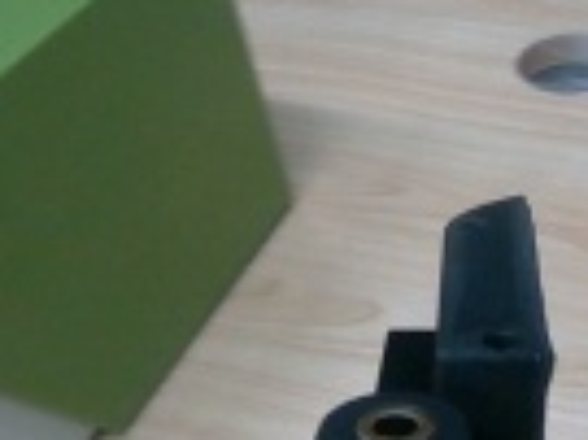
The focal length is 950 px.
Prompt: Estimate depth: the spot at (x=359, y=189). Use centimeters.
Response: about 38.9 centimeters

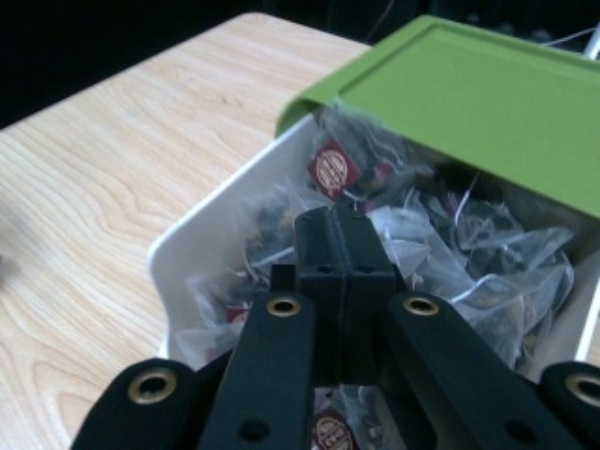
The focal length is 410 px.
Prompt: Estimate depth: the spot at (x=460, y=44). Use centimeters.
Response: about 23.2 centimeters

